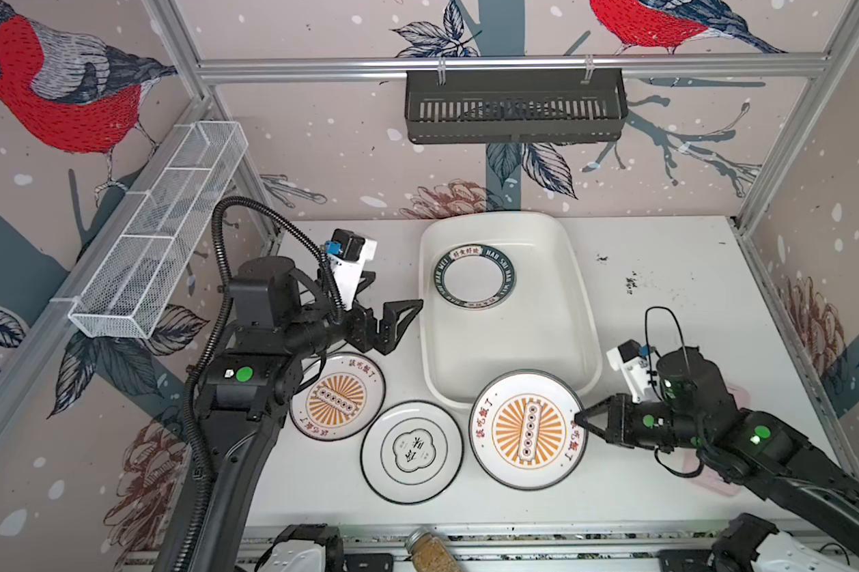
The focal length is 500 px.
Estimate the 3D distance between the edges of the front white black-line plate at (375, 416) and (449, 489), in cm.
18.3
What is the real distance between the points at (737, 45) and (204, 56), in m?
1.01
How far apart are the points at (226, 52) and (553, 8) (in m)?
0.62
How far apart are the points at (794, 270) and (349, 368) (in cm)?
96.4
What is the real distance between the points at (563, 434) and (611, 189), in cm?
66.7
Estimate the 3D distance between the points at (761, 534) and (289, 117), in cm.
110.5
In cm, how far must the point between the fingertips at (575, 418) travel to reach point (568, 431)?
2.2
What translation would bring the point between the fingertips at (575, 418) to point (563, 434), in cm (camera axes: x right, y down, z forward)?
-1.9, 2.2, -0.6
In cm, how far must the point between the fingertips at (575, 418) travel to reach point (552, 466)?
7.8
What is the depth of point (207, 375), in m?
0.48
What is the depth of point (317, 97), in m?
1.02
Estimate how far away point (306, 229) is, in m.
1.23
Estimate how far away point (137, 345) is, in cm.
82.0
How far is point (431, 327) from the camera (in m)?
1.03
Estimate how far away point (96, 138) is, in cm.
73.9
